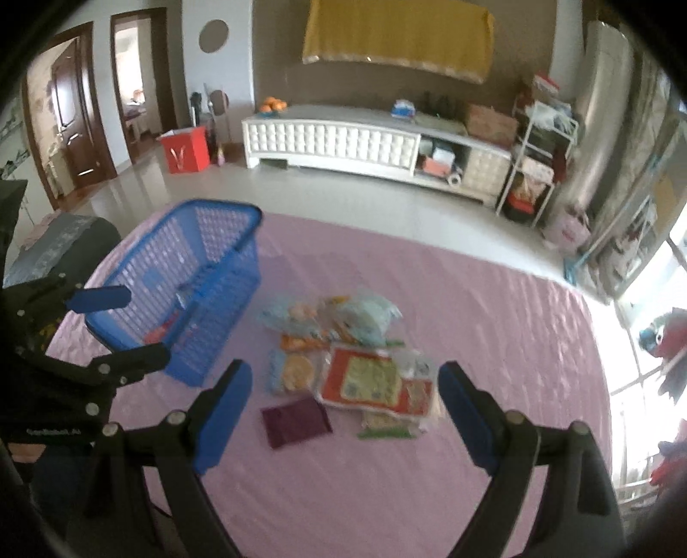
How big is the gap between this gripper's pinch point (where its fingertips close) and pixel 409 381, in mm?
194

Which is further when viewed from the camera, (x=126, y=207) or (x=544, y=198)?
(x=126, y=207)

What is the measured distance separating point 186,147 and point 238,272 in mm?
1851

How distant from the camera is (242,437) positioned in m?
0.261

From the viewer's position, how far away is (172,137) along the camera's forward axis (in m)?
1.379

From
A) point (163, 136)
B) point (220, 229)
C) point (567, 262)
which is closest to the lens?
point (220, 229)

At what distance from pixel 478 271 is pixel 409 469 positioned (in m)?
0.373

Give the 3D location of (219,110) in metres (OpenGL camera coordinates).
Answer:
(-0.989, 1.421, -1.534)

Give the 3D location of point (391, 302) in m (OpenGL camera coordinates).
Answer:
(0.067, -0.016, -0.375)

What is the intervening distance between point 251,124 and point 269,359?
5.391 ft

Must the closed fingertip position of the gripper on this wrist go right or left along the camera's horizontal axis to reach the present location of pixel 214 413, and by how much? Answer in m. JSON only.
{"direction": "left", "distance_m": 0.045}

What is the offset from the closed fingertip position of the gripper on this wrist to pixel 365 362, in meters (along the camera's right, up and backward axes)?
(0.025, -0.053, -0.194)

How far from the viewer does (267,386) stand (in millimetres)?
307

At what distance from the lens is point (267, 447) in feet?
0.845

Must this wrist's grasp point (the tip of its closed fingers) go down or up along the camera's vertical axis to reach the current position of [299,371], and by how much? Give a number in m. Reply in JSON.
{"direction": "down", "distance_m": 0.061}

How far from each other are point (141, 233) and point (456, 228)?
1378mm

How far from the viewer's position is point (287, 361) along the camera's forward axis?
31.6 centimetres

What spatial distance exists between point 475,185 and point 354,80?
104.7 cm

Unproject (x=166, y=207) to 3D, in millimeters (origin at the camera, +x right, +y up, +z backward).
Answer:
(-478, 223, -561)

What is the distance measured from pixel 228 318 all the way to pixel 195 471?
291 millimetres

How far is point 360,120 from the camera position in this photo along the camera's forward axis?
127.0cm

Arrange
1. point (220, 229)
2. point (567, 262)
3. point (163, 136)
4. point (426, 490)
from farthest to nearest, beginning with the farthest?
point (163, 136) > point (567, 262) > point (220, 229) > point (426, 490)

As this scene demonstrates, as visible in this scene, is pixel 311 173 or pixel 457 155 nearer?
pixel 457 155

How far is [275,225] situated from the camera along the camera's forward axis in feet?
1.680

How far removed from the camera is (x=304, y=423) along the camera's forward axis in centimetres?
27.8

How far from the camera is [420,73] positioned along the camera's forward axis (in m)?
1.174

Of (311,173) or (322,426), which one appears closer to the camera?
(322,426)
